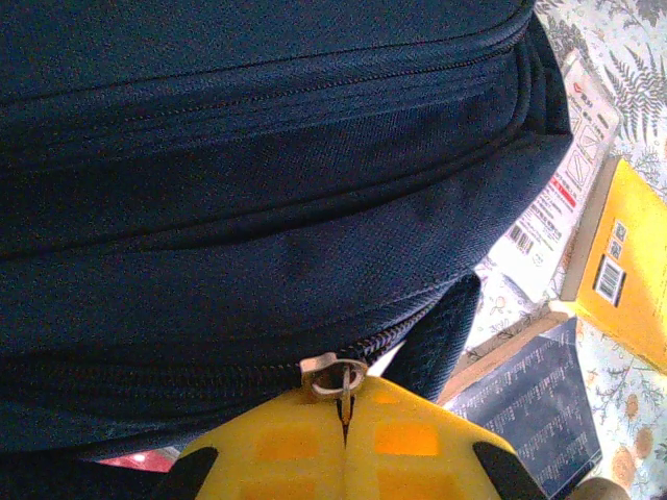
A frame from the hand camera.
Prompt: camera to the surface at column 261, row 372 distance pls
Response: about 8.8 centimeters

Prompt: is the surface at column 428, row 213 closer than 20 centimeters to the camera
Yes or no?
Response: yes

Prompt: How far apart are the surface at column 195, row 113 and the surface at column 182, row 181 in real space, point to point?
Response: about 1.7 centimeters

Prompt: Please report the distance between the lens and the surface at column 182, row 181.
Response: about 9.7 centimeters

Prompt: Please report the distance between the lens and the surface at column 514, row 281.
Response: about 30.6 centimeters

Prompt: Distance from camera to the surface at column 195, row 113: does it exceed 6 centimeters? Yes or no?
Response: yes

